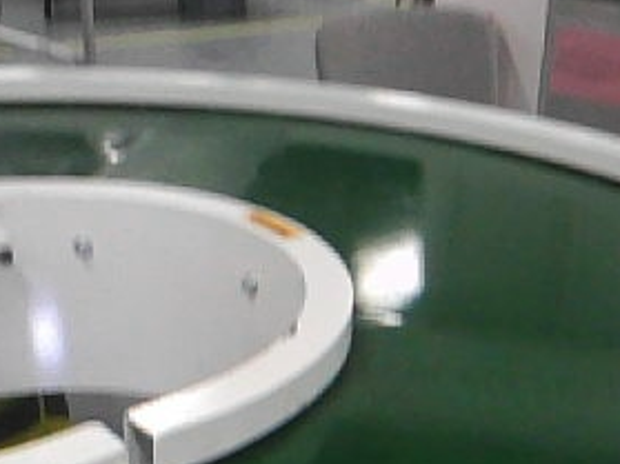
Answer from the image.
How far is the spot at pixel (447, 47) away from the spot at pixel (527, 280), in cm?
around 122.0 cm

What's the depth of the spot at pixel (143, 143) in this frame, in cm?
around 143.6 cm

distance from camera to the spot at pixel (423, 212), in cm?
around 120.8 cm

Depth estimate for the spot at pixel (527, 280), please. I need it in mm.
around 1026 mm

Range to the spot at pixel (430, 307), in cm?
around 96.8 cm

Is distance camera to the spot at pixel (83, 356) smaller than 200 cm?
yep

